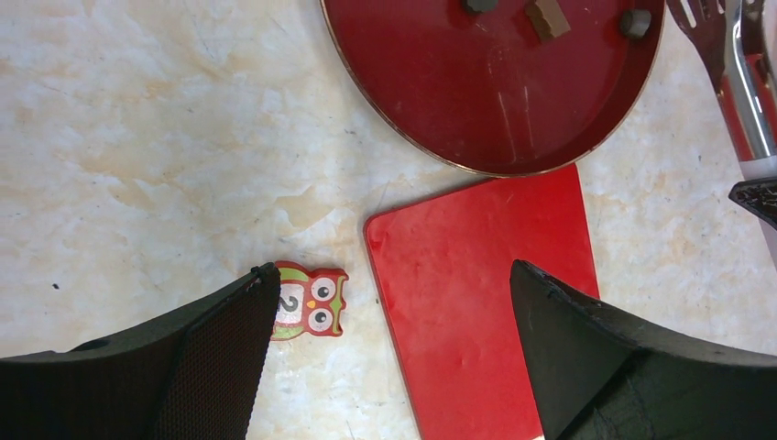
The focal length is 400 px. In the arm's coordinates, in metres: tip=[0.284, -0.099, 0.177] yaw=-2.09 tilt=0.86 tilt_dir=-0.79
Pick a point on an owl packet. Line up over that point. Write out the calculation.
Owl packet: pixel (311, 304)
Where the gripper would land: (332, 234)
Error right in the image ≈ -0.016 m
Error up in the image ≈ -0.050 m
Image right, in the arm's axes = (cos(yaw), sin(yaw)) = (cos(-2.09), sin(-2.09)) = (-0.496, -0.868)
Image up, in the arm's axes = (-sin(yaw), cos(yaw)) = (0.868, -0.496)
Move = error right × image right + error up × image up = -0.016 × (-0.496, -0.868) + (-0.050) × (0.868, -0.496) = (-0.035, 0.039) m
New position = tip + move = (0.284, -0.099) + (-0.035, 0.039) = (0.249, -0.060) m
Length of the move = √((-0.035)² + 0.039²) = 0.052 m
Lined up before moving (within 0.02 m)? 0.052 ≥ 0.02, so no
